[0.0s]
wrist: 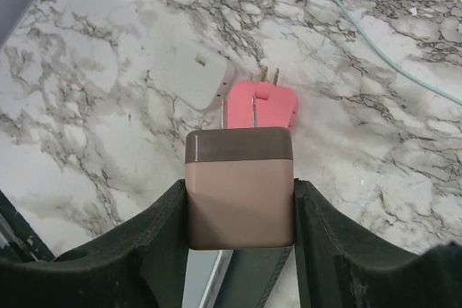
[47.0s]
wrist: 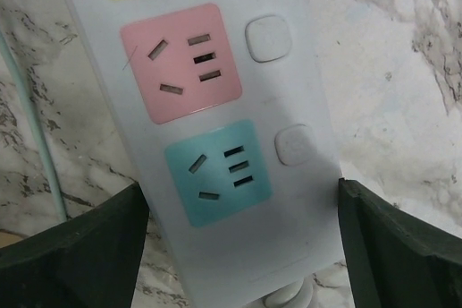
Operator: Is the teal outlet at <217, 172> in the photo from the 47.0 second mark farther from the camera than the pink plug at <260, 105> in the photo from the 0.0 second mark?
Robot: no
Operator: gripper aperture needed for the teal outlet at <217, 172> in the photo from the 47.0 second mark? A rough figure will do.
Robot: approximately 0.03 m
